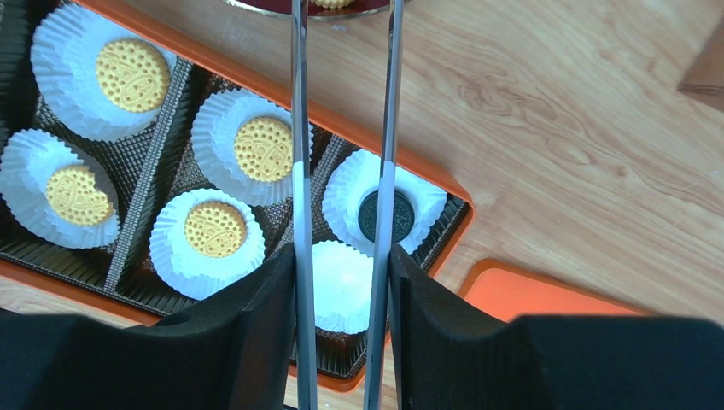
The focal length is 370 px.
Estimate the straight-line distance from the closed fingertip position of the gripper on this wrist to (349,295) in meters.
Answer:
0.20

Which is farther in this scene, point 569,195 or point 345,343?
point 345,343

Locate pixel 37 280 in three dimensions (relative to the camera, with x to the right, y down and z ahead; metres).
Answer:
(-0.233, 0.056, 0.263)

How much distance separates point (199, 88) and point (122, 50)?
0.06 m

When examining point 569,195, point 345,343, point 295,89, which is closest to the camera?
point 295,89

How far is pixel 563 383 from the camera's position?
0.03 meters

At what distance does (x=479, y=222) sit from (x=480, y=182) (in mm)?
37

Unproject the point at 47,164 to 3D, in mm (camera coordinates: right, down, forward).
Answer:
(-236, -29, 276)

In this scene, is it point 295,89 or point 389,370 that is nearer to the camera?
point 295,89

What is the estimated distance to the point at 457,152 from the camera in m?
0.29

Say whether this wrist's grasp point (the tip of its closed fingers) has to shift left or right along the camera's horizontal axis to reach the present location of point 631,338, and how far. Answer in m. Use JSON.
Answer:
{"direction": "right", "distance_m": 0.030}

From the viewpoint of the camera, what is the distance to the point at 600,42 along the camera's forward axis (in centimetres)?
26.8

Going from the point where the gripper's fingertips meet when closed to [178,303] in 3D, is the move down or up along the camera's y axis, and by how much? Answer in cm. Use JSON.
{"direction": "down", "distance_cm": 6.3}

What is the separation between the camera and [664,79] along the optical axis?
280 mm

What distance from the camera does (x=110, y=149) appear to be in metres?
0.27

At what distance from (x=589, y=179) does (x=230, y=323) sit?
0.33m

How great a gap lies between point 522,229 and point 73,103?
0.36 metres

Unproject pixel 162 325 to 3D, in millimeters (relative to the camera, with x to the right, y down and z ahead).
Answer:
(-37, 23, 68)

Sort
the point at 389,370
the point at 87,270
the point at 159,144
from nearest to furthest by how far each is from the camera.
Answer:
the point at 159,144, the point at 87,270, the point at 389,370

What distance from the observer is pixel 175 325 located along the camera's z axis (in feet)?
0.22

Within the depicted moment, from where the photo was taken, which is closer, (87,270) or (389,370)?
(87,270)

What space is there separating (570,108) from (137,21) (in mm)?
306

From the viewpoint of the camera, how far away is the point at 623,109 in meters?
0.29

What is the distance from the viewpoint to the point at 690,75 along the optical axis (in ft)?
0.91

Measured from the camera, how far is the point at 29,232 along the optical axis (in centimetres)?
28.4

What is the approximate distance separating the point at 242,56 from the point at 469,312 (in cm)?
24.8

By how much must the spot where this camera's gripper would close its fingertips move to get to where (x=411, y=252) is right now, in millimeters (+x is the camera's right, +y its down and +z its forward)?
(49, 21, 149)
